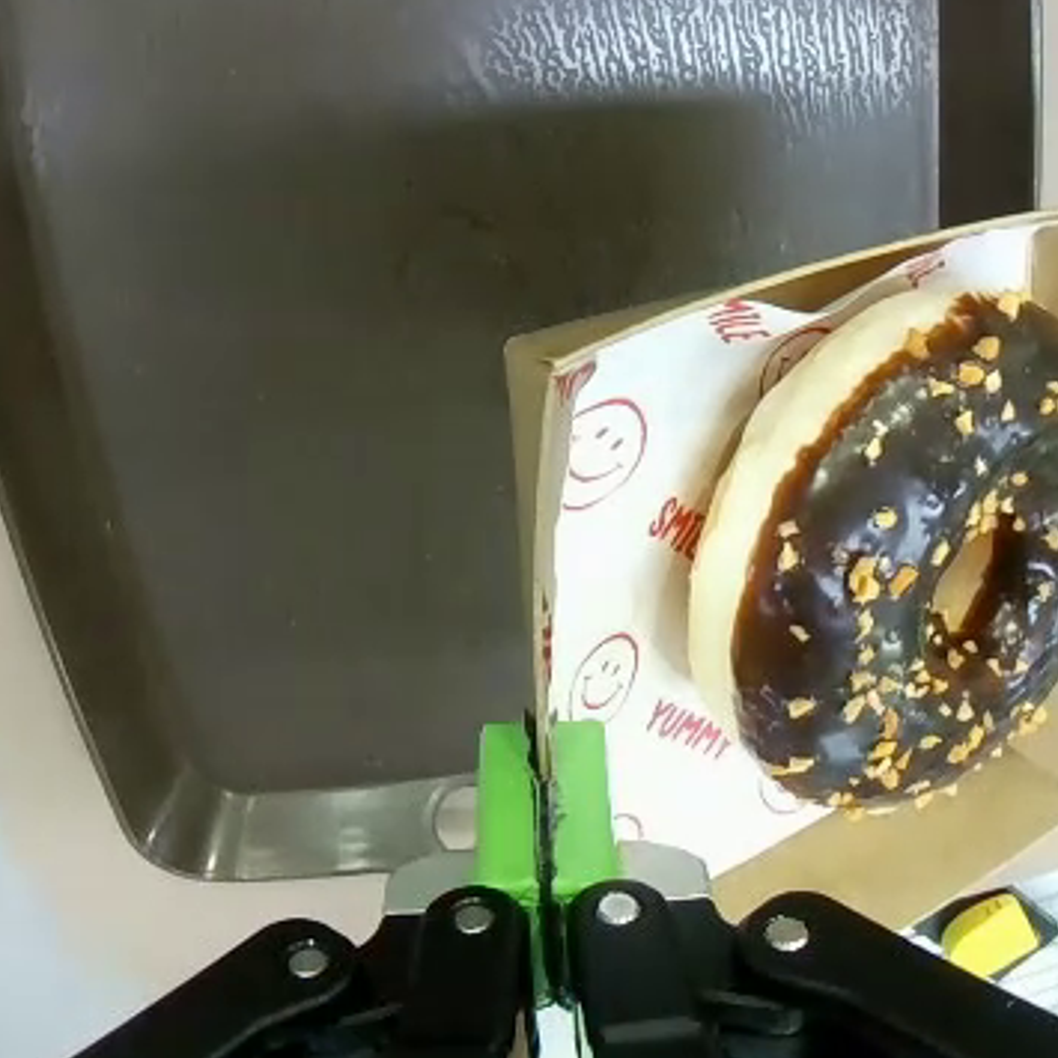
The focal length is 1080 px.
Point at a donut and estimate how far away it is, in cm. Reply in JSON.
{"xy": [910, 537], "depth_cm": 15.4}
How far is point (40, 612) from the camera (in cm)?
27.9
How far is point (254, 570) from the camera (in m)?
0.309
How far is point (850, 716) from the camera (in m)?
0.161
